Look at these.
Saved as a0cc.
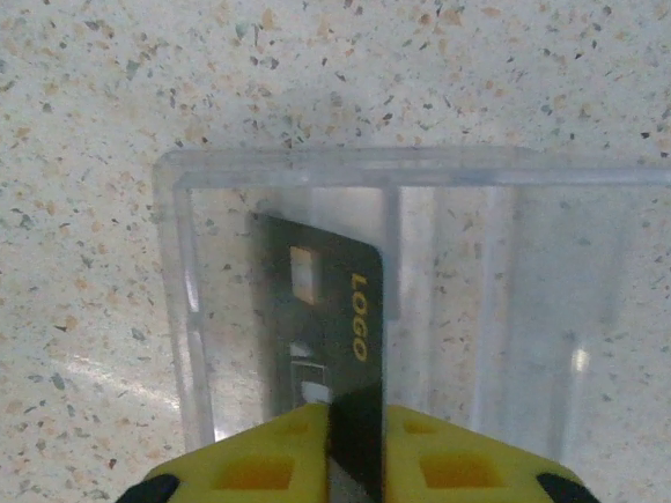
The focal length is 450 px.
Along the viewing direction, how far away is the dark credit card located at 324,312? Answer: 9.1 cm
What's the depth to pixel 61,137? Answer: 11.1 cm
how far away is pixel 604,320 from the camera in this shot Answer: 13.1 cm
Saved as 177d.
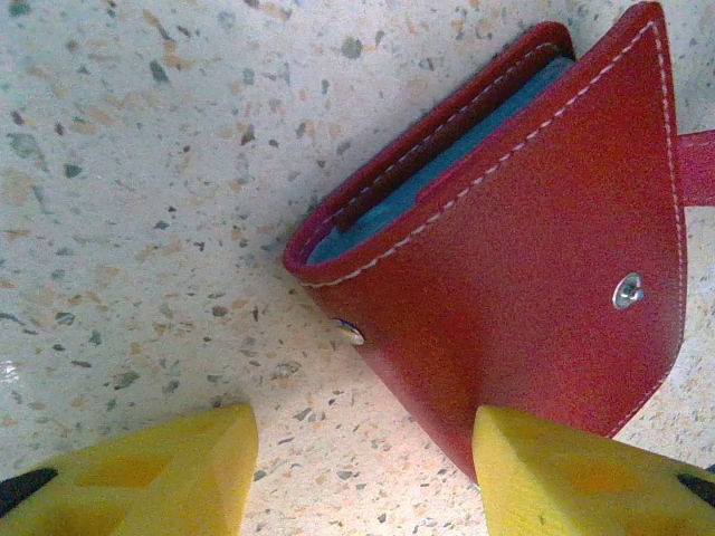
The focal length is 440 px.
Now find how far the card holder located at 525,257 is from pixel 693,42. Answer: 7.7 cm
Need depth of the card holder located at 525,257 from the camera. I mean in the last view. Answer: 7.9 cm
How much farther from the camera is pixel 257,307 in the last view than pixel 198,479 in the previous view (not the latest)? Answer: 2.0 cm
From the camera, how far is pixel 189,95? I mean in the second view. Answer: 6.6 cm
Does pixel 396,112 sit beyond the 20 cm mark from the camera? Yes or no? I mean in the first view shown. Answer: no
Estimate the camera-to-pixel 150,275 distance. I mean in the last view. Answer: 7.3 cm
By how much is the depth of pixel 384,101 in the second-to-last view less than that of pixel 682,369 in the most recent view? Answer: 5.3 cm
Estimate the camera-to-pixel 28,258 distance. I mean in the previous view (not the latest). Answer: 11.8 cm
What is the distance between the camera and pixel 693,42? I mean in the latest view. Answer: 10.4 cm
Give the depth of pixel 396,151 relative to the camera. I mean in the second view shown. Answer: 8.0 cm
